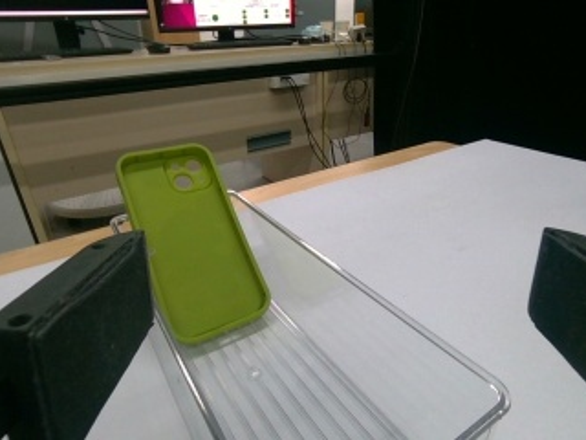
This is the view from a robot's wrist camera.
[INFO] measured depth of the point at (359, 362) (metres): 0.230
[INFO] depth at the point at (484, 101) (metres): 1.268
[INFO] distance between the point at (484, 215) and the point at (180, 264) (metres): 0.334
